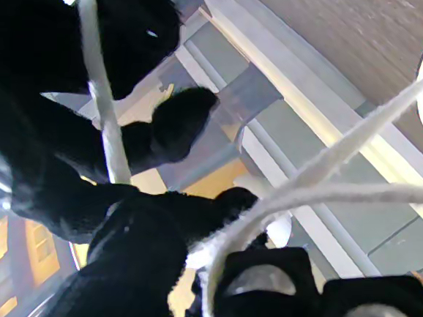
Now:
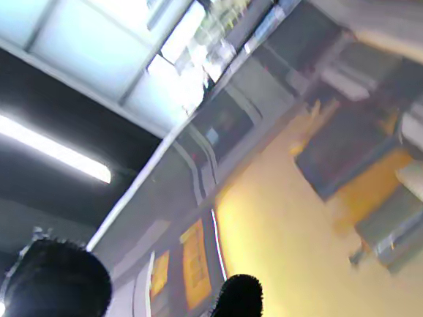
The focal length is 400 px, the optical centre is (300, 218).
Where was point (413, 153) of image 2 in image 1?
[251, 167]
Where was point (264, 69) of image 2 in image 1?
hidden
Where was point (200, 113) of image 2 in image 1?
hidden
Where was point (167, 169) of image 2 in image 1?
out of view
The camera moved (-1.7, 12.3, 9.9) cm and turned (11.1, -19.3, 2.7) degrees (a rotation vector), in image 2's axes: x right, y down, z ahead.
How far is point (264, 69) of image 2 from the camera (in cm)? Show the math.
Same point in image 1: hidden, so can't triangulate
Depth ≈ 96.3 cm
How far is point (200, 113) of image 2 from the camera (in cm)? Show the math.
Same point in image 1: hidden, so can't triangulate
Depth ≈ 109.0 cm
